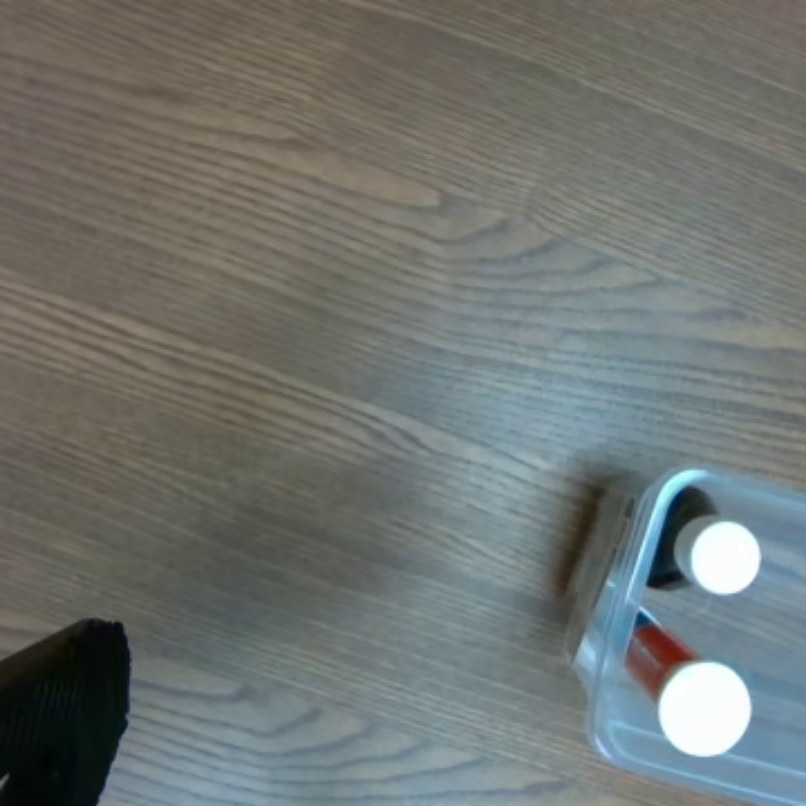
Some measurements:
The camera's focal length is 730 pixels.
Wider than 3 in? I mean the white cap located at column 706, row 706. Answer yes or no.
no
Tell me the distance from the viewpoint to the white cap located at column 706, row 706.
0.265 m
